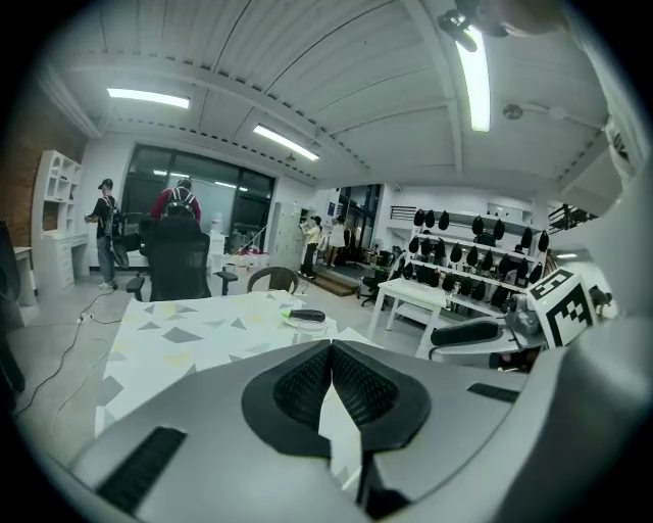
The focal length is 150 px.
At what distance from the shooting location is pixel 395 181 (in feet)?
9.427

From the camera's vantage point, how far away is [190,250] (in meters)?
0.937

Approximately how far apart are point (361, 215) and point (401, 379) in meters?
5.777

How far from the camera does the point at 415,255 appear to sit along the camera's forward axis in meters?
2.153

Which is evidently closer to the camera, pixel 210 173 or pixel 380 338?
pixel 380 338

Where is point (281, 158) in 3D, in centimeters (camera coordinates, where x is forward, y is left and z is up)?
(325.1, 117.3, 256.9)

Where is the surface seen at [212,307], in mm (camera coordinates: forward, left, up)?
(490, 438, -165)

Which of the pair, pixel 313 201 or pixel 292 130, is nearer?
pixel 292 130

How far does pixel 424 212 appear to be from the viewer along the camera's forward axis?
79.52 inches

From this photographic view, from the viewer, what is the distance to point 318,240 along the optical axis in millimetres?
3629

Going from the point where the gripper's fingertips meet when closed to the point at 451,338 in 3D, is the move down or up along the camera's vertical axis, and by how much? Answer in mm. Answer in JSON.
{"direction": "down", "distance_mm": 58}

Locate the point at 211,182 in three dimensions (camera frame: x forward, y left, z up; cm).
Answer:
(277.3, 267.4, 186.3)

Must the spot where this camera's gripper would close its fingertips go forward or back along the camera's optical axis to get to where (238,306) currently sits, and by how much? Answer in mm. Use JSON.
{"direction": "forward", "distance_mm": 442}

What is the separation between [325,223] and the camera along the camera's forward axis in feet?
16.011

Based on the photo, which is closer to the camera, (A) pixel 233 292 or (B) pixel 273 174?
(A) pixel 233 292

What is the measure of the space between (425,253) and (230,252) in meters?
4.041

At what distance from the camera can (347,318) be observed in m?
2.213

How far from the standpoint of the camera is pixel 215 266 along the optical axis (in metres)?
2.788

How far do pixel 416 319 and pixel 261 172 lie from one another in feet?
15.220

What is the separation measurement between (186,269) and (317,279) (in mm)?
2816

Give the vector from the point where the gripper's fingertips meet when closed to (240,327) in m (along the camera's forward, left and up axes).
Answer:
(0.326, 0.293, -0.150)

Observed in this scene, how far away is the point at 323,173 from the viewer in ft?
12.111

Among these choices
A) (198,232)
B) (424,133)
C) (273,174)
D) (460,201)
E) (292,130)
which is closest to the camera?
(198,232)

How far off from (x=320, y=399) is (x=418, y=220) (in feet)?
8.234

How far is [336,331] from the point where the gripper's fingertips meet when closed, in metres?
0.458

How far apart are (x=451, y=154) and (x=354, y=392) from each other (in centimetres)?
319.3

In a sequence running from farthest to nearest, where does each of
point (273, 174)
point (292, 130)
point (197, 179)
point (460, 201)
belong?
point (460, 201) > point (273, 174) > point (197, 179) > point (292, 130)
